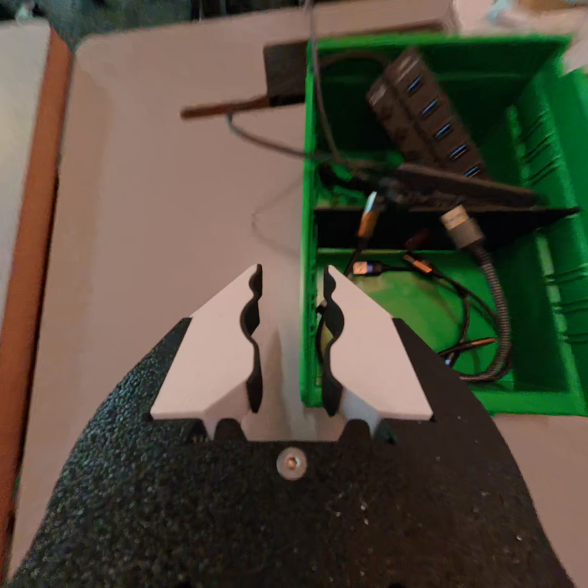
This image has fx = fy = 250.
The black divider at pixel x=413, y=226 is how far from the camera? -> Approx. 21.1 cm.
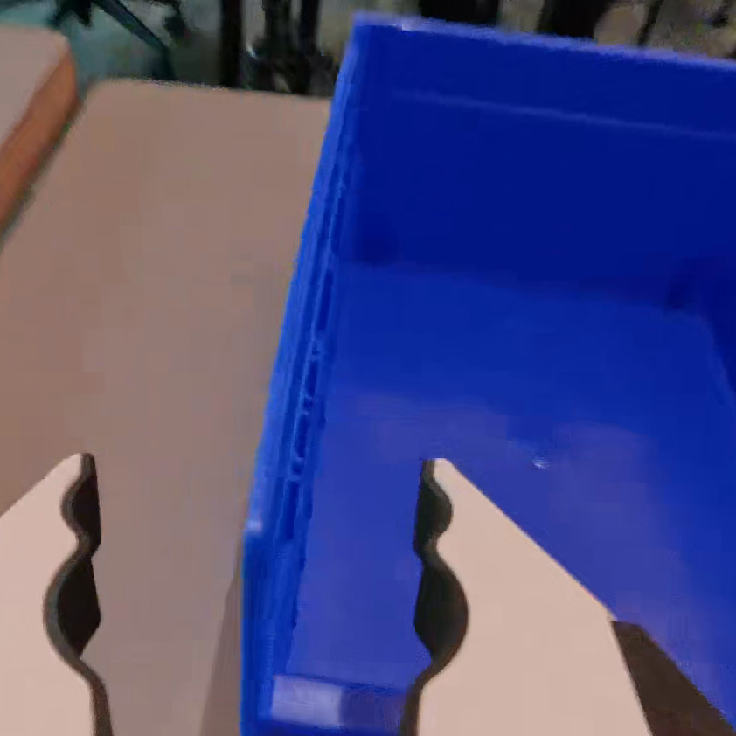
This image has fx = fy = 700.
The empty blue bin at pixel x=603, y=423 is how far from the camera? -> Approx. 32.7 cm.
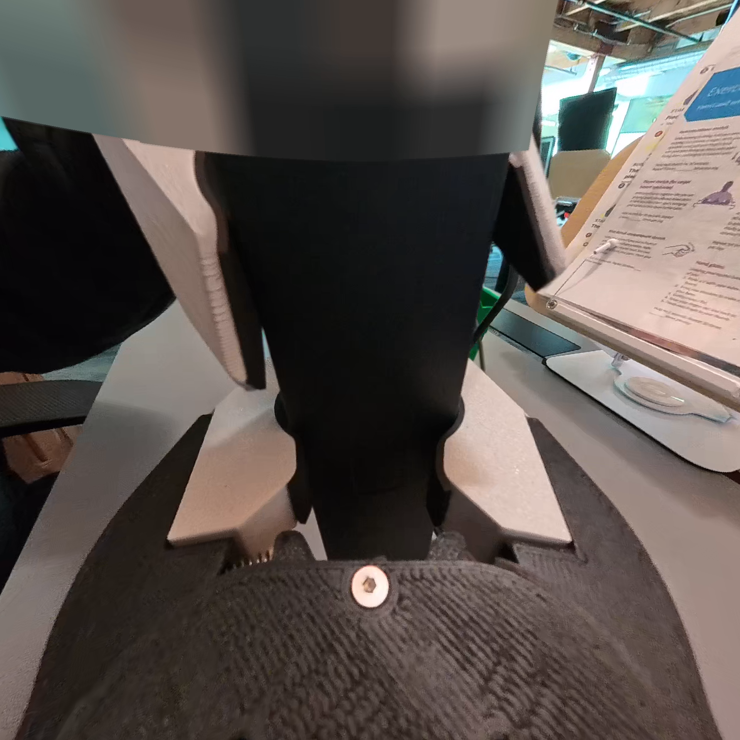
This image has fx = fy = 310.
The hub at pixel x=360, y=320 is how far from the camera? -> Approx. 6.5 cm.
